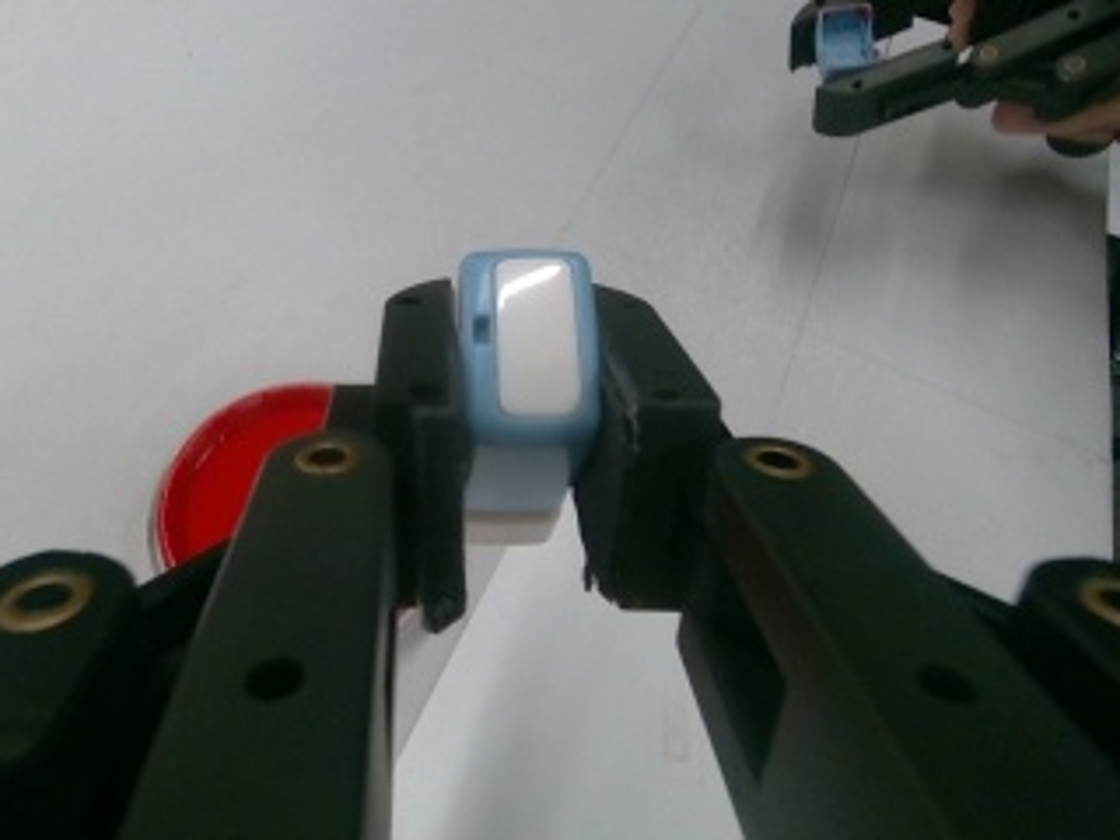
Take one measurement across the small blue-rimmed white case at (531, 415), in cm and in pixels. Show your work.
Physical span: about 4.4 cm
Opposite edges: (525, 249), (536, 540)
Apparent span = sqrt((536 - 525)^2 + (540 - 249)^2) = 291 px
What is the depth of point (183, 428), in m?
0.22
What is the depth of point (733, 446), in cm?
8.1
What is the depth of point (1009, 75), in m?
0.23
